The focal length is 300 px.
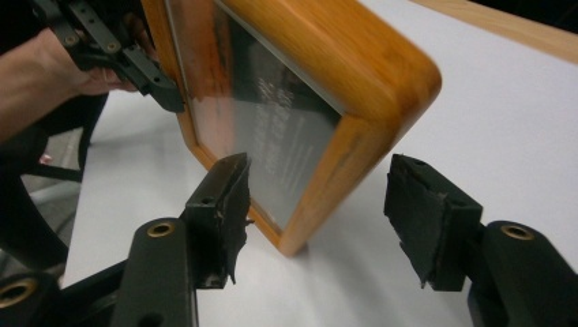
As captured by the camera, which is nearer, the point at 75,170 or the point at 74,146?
the point at 75,170

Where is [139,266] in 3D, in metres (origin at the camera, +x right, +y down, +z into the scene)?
(-0.028, 0.019, 0.055)

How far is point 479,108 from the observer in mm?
274

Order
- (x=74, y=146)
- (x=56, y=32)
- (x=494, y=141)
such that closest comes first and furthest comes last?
(x=56, y=32)
(x=494, y=141)
(x=74, y=146)

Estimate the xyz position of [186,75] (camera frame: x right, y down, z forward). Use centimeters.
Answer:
(-6.1, -5.2, 17.5)

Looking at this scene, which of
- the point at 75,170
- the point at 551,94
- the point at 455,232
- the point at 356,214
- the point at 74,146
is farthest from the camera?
the point at 74,146

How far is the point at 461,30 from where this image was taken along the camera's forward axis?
14.80 inches

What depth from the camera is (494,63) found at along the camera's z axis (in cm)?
31.8

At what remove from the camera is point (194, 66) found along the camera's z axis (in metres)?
0.16

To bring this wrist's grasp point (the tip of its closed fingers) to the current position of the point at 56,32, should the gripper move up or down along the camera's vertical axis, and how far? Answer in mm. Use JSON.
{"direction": "up", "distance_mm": 80}

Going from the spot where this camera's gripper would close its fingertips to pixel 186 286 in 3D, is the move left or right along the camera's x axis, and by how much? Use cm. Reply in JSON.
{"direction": "left", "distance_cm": 2.6}

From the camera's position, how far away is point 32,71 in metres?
0.23

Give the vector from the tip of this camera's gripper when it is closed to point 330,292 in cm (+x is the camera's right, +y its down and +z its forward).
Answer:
(1.8, 7.5, 7.5)

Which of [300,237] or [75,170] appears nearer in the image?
[300,237]

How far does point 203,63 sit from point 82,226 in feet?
0.71

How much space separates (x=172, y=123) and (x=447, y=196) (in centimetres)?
33.9

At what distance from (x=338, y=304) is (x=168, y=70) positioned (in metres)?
0.18

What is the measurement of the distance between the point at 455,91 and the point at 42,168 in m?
1.41

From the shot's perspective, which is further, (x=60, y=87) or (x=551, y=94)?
(x=551, y=94)

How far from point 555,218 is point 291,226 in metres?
0.17

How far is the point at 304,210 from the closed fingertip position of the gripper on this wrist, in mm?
39

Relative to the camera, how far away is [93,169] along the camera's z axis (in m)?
0.32

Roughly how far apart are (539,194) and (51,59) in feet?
1.21

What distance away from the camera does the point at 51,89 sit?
0.810 feet

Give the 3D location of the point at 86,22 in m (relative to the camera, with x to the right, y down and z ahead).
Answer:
(-0.116, -0.081, 0.169)

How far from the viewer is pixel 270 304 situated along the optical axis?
18.9 cm

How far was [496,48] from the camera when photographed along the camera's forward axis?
335mm
